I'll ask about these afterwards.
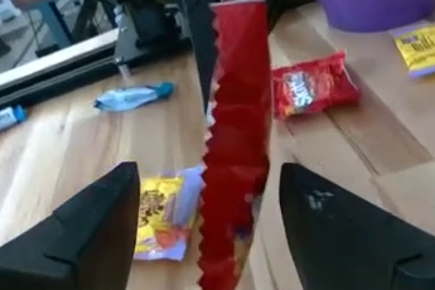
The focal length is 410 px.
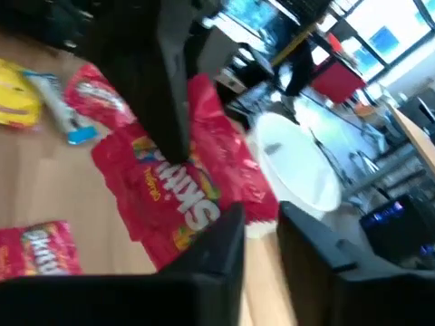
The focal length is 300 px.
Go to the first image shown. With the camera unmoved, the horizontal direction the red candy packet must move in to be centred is left.
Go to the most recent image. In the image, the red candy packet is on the left.
